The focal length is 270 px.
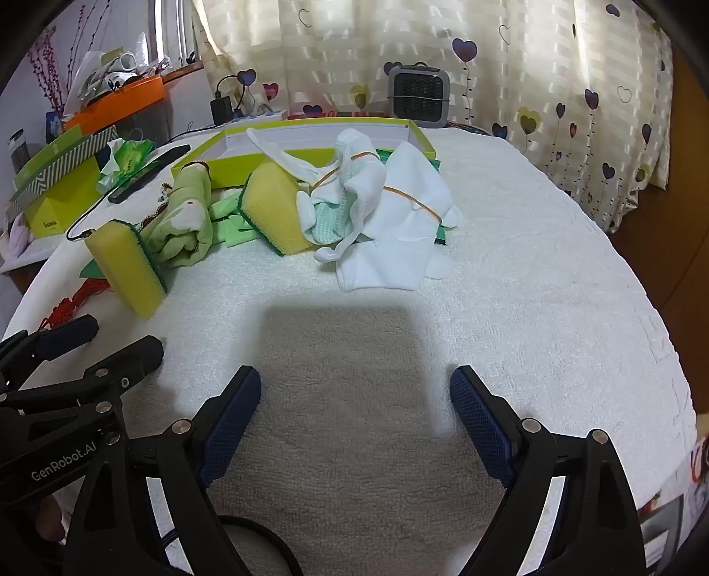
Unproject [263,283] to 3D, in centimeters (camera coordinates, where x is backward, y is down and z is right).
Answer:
(-15.8, -0.8, -5.3)

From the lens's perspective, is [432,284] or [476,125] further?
[476,125]

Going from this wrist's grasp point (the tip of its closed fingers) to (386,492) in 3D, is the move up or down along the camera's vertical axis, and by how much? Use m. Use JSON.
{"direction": "down", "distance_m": 0.038}

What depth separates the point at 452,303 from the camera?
0.146 meters

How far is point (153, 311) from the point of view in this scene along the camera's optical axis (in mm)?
142

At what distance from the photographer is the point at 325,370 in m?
0.121

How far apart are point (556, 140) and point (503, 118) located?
0.215 meters

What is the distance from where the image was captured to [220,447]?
6.9cm

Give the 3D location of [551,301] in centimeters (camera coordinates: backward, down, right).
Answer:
(-14.5, 0.3, 13.1)

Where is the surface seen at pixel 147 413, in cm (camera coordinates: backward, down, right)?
(-9.9, 5.9, -10.3)

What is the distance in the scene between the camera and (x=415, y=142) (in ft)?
0.962

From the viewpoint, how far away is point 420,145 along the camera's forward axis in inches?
10.69

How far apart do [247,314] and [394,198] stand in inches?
4.31

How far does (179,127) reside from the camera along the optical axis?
21.58 inches

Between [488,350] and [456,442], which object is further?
[488,350]

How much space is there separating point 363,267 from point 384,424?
0.084 meters

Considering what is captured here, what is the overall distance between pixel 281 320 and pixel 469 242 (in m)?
0.141

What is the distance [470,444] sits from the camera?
0.094m

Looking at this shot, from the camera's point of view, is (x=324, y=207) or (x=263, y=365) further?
(x=324, y=207)

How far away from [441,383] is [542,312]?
3.38 inches

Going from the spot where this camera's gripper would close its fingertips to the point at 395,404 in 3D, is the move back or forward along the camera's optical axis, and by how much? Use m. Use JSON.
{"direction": "back", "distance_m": 0.020}

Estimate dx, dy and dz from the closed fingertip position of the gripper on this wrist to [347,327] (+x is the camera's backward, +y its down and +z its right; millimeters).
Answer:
(-7, -21, -4)

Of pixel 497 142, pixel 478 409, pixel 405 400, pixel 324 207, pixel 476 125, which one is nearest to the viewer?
pixel 478 409

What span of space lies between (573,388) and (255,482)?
0.159m

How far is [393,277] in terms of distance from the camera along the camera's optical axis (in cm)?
15.1

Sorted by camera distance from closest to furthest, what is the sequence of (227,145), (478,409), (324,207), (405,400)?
(478,409), (405,400), (324,207), (227,145)

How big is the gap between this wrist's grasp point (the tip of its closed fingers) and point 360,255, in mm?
64
